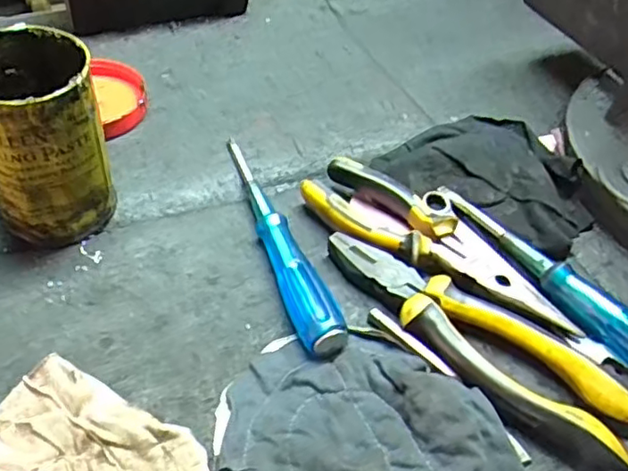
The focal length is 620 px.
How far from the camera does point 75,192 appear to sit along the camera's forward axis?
14.81 inches

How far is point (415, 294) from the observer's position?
0.375m

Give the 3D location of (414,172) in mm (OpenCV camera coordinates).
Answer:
(75, -47, 471)

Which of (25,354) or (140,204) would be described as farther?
(140,204)

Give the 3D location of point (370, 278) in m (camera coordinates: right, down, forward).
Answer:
(0.035, 0.027, 0.386)

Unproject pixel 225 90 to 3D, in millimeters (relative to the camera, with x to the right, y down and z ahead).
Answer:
(-77, -125, 535)

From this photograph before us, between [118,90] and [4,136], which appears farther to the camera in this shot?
[118,90]

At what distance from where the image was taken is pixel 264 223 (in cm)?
41.3

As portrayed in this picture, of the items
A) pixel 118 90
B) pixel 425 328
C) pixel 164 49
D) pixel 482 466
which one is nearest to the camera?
pixel 482 466

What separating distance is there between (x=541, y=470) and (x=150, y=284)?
24.8 centimetres

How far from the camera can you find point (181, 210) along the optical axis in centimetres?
43.6

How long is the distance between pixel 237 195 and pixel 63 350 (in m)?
0.164

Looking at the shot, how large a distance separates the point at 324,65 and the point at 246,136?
0.446 ft

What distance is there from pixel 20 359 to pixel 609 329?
0.343 m

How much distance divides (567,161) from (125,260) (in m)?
0.321

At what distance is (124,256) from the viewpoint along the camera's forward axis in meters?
0.400

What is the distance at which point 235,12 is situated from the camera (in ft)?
2.026

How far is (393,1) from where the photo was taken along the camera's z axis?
2.243 ft

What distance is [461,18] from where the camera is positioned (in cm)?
67.7

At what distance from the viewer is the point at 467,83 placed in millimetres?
581

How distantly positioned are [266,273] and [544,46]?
1.300ft

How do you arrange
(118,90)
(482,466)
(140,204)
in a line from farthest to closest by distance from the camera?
(118,90) → (140,204) → (482,466)
